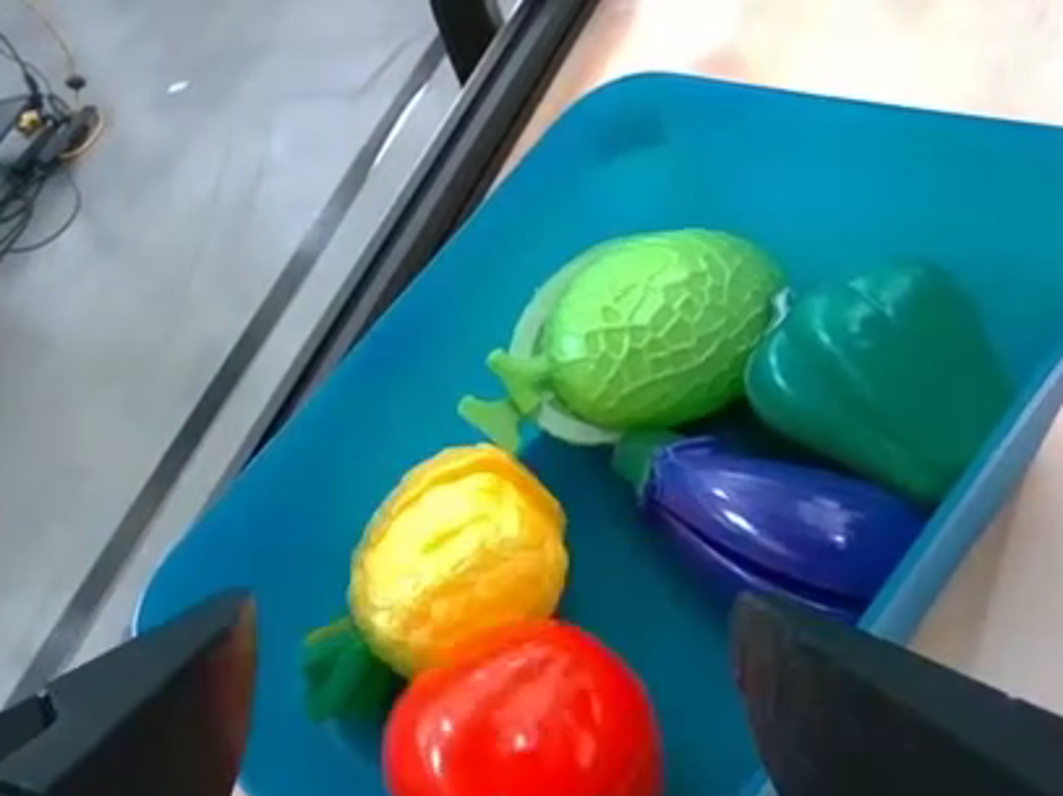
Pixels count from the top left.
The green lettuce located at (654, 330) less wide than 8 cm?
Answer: yes
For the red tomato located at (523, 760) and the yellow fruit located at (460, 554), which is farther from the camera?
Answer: the yellow fruit
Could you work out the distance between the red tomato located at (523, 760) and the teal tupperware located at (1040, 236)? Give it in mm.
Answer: approximately 145 mm
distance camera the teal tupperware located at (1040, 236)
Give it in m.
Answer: approximately 0.167 m
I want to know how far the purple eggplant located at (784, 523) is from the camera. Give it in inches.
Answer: approximately 6.9 in
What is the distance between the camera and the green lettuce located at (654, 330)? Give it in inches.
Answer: approximately 7.9 in
